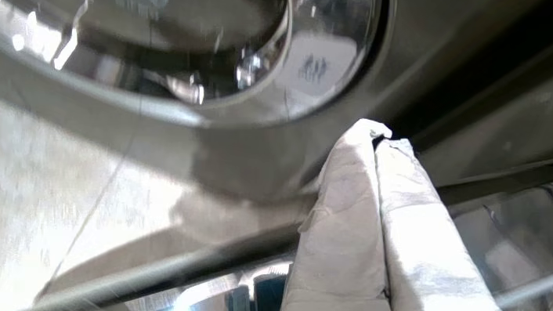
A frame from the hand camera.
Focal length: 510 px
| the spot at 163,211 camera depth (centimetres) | 97.1 |
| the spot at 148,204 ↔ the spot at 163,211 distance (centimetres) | 3.2 |
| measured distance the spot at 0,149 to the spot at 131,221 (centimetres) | 26.1 |
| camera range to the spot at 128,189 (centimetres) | 97.9 |
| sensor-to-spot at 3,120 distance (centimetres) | 97.1 |
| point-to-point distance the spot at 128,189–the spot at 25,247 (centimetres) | 19.7 |
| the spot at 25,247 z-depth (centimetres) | 92.4 |
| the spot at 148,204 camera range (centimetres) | 97.5 |
